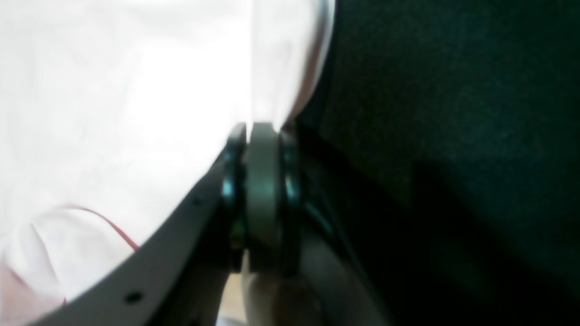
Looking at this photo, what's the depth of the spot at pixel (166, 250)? about 66 mm
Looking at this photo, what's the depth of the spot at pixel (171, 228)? about 73 mm
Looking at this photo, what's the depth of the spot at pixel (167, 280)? about 59 mm
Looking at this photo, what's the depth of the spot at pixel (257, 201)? about 89 mm
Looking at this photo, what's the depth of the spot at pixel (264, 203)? about 89 mm
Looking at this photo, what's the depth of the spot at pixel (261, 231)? about 90 mm
